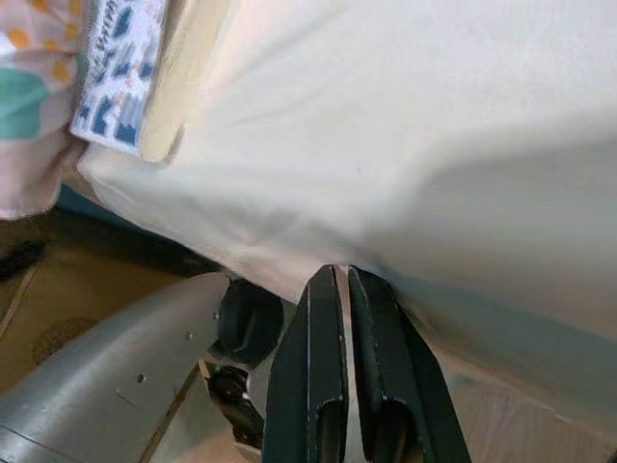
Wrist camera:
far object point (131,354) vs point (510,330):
point (131,354)
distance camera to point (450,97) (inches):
3
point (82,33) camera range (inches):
11
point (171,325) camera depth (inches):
12
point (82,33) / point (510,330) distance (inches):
13
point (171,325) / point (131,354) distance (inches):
2
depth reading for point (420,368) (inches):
3
